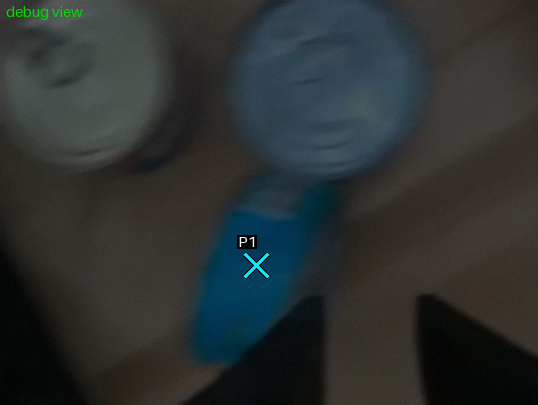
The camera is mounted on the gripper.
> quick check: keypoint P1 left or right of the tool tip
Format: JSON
{"estimate": "left"}
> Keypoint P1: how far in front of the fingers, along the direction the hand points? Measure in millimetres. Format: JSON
{"estimate_mm": 55}
